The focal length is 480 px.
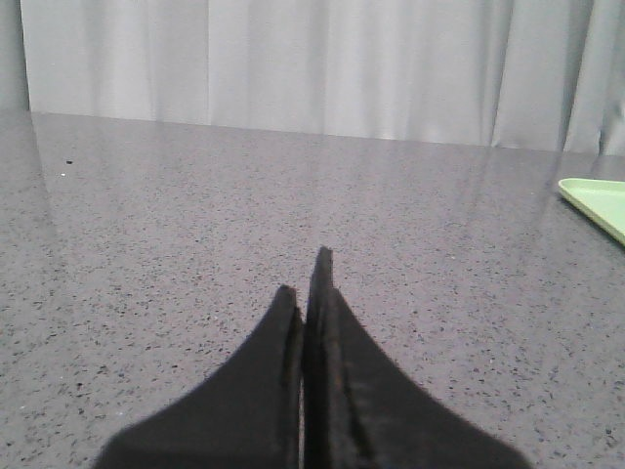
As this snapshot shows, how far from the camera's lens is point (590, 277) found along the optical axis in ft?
1.16

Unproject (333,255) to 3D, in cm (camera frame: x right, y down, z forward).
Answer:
(1.5, 3.2, 36.1)

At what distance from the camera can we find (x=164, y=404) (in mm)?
215

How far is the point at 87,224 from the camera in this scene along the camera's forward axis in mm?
389

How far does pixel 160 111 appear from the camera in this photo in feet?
2.49

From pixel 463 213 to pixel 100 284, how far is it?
32.5 cm

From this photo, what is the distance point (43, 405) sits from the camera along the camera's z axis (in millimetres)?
211

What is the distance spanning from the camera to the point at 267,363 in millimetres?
81

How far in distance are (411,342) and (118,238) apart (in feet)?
0.76

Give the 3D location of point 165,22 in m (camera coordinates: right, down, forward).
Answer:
(-0.217, -0.278, 0.708)

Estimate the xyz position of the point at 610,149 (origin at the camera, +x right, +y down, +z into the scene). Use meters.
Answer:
(0.462, -0.097, 0.750)

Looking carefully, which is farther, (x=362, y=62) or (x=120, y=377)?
(x=362, y=62)

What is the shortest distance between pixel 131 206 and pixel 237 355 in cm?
37.7

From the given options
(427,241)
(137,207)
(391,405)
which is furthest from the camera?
(137,207)

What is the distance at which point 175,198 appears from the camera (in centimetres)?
45.4

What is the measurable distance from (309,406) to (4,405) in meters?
0.18

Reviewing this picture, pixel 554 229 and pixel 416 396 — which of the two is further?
pixel 554 229

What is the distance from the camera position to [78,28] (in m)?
0.71

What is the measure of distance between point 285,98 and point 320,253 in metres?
0.64

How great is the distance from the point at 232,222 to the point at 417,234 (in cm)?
15.8

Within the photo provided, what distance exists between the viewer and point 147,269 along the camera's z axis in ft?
1.07

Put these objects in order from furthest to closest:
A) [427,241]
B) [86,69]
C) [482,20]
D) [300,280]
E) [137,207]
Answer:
[86,69] > [482,20] > [137,207] > [427,241] > [300,280]

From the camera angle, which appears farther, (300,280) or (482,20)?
(482,20)
